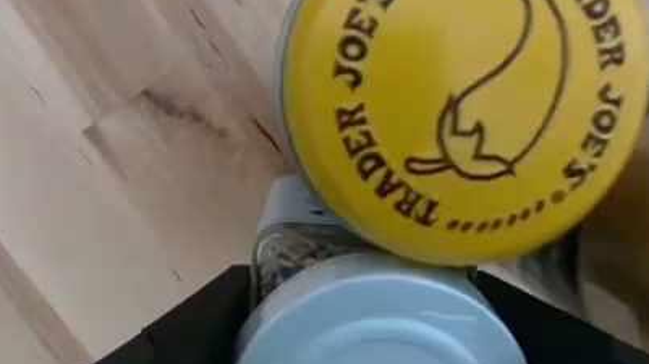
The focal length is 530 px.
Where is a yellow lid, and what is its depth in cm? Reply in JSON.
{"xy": [465, 68], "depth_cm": 6.4}
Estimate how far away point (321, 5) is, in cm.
6.4
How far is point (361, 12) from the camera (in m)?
0.063
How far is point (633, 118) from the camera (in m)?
0.068
